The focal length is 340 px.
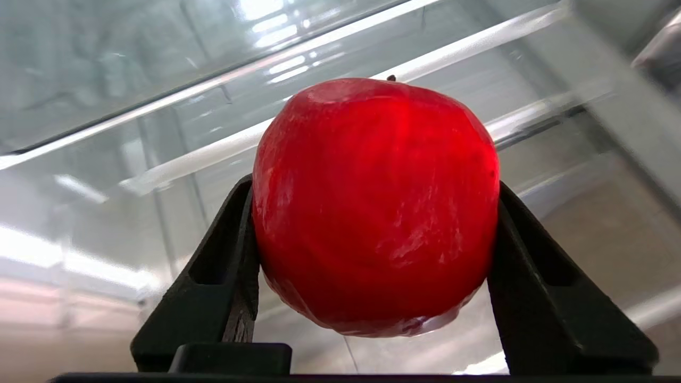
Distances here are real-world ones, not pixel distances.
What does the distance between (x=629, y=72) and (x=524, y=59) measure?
8.9 cm

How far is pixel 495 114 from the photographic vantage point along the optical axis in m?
0.366

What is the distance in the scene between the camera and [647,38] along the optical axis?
0.901 ft

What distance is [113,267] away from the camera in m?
0.307

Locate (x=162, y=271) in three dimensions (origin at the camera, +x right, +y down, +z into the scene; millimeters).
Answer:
(-179, 80, 343)

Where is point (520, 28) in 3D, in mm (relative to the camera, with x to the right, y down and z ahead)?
(178, -161, 338)

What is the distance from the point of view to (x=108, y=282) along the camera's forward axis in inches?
12.49

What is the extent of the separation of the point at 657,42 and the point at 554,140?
0.445 feet

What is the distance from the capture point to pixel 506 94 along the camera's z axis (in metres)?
0.366

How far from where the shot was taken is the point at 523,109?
37.2 cm

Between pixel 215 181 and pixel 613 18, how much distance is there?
0.381 meters

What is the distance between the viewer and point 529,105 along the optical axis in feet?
1.219

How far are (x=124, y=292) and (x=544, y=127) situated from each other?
490 millimetres

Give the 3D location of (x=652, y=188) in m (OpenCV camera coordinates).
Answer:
(0.300, -0.003, 0.328)

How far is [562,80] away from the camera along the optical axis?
35.0 cm

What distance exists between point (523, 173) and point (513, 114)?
0.225 feet

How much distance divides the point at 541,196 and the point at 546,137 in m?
0.074

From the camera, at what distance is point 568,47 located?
1.080 feet
